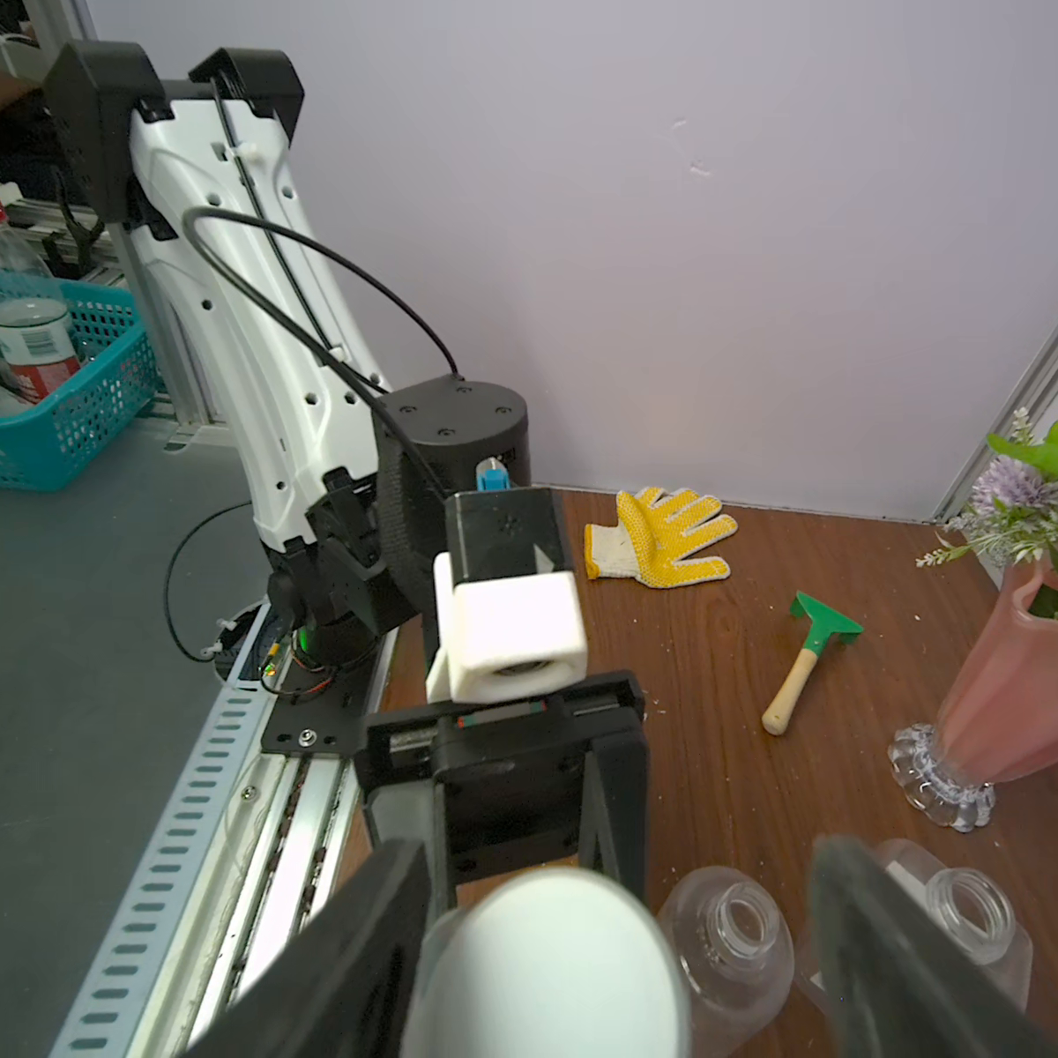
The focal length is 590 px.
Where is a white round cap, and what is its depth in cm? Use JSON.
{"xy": [555, 979], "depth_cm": 8.4}
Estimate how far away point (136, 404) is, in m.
0.727
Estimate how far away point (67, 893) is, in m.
0.394
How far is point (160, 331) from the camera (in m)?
0.673
